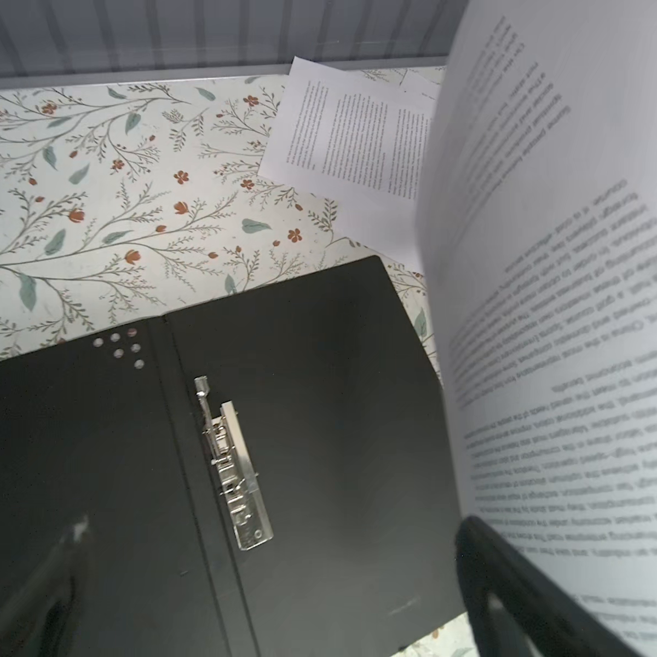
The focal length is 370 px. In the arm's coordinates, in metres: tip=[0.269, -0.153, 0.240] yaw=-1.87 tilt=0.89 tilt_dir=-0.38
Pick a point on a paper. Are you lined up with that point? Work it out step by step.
Paper: at (607, 156)
Going straight down, the gripper lands at: (240, 518)
Gap right in the picture ≈ 0.117 m
Gap up in the picture ≈ 0.112 m
Picture right, in the arm's axes = (cos(yaw), sin(yaw)) = (cos(-1.87), sin(-1.87)) = (-0.295, -0.956)
Picture up, in the arm's axes = (-sin(yaw), cos(yaw)) = (0.956, -0.295)
Move = gap right × picture right + gap up × picture up = 0.117 × (-0.295, -0.956) + 0.112 × (0.956, -0.295) = (0.073, -0.145) m
Target = tip + move = (0.269, -0.153) + (0.073, -0.145) = (0.342, -0.298) m
Length of the move = √(0.073² + (-0.145)²) = 0.162 m
Lined up (within 0.02 m)? 0.162 ≥ 0.02, so no
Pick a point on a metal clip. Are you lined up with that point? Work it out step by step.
Metal clip: at (231, 461)
Going straight down, the gripper lands at: (240, 518)
Gap right in the picture ≈ -0.009 m
Gap up in the picture ≈ 0.040 m
Picture right, in the arm's axes = (cos(yaw), sin(yaw)) = (cos(-1.87), sin(-1.87)) = (-0.295, -0.956)
Picture up, in the arm's axes = (-sin(yaw), cos(yaw)) = (0.956, -0.295)
Move = gap right × picture right + gap up × picture up = -0.009 × (-0.295, -0.956) + 0.040 × (0.956, -0.295) = (0.041, -0.003) m
Target = tip + move = (0.269, -0.153) + (0.041, -0.003) = (0.310, -0.156) m
Length of the move = √(0.041² + (-0.003)²) = 0.041 m
Lined up (within 0.02 m)? 0.041 ≥ 0.02, so no
